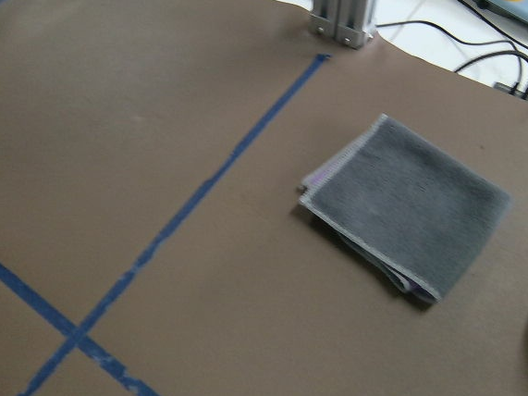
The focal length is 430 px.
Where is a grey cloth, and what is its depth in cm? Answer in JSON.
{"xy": [419, 215], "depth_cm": 34.5}
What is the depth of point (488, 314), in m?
0.313
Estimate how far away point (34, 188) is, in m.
0.384
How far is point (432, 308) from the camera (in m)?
0.317
